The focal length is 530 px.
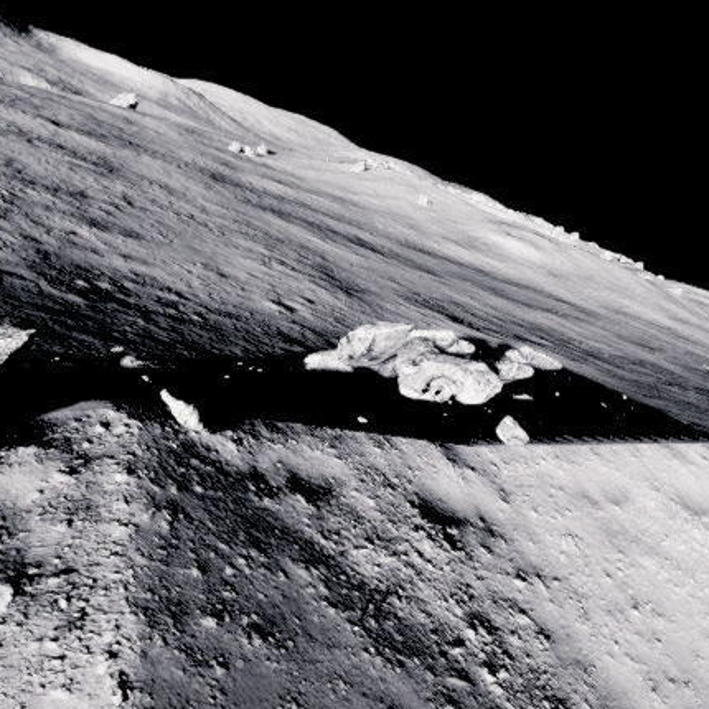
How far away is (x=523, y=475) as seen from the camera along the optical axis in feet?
20.8

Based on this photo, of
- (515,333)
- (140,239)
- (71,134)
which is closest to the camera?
(140,239)

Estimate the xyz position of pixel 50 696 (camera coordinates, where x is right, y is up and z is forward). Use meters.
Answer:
(-1.35, -1.51, 2.71)

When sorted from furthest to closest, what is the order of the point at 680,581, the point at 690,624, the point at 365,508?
the point at 680,581
the point at 690,624
the point at 365,508

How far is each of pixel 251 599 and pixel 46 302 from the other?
17784 millimetres

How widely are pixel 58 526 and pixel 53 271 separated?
21522mm

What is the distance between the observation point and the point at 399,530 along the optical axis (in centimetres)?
484

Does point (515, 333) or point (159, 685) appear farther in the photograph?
point (515, 333)

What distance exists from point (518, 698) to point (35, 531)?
11.3 feet

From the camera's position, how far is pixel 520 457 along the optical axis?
6568mm

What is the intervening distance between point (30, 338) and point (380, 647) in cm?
415

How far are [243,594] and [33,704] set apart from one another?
1.16 metres

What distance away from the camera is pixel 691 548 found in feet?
20.9

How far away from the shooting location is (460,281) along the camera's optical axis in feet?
195

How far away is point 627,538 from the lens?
608cm

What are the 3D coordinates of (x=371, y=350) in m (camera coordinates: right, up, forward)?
(0.34, 0.11, 9.15)

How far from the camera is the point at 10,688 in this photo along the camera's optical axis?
2.75 m

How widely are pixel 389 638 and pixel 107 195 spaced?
136 feet

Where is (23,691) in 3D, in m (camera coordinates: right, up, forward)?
(-1.47, -1.50, 2.74)

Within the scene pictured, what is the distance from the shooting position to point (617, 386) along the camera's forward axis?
111 feet

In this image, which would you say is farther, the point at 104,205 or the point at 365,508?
the point at 104,205

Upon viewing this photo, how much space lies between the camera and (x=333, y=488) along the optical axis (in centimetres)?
491

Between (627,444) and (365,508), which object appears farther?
(627,444)
